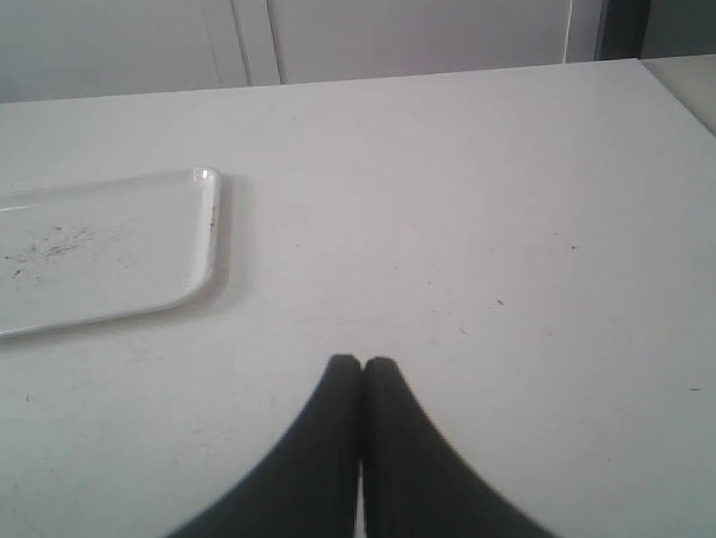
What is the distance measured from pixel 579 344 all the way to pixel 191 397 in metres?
0.221

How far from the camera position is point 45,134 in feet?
2.121

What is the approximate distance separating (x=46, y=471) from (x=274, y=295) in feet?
0.525

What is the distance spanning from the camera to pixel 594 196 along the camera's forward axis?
1.480 feet

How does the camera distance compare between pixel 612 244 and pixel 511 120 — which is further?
pixel 511 120

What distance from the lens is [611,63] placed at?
2.173 feet

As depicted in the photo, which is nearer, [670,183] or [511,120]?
[670,183]

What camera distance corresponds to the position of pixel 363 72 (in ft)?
3.717

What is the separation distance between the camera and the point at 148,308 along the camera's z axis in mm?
386

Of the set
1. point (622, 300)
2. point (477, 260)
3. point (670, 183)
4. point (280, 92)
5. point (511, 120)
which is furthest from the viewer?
point (280, 92)

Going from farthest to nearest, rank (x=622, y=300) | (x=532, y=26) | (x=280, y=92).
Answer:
(x=532, y=26), (x=280, y=92), (x=622, y=300)

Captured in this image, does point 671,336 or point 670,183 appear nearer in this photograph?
point 671,336

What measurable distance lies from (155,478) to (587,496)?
0.670ft

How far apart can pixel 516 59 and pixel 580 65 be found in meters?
0.465

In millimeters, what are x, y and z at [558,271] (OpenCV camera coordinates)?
(133, 1, 387)

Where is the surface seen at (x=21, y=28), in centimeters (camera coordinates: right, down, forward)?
(-65.4, -46.8, 113.2)

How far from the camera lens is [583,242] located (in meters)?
0.408

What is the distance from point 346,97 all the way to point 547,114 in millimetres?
219

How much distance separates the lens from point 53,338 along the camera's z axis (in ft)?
1.247

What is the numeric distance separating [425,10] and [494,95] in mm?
515

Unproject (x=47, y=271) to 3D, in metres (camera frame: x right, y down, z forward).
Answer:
(-0.229, 0.001, 0.437)

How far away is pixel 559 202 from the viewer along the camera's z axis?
449 mm

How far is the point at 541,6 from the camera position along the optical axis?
3.386 feet
